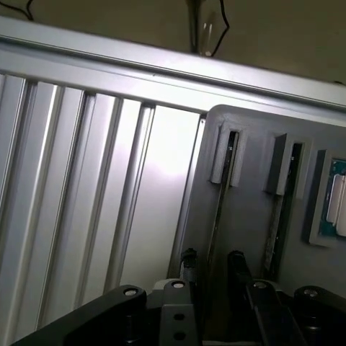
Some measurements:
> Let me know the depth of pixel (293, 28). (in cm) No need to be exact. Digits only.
102
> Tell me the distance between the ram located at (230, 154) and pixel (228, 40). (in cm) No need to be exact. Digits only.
101
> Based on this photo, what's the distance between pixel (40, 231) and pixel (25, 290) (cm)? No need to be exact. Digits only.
4
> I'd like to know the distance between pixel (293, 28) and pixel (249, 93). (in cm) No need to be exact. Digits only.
104
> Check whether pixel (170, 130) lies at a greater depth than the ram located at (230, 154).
Yes
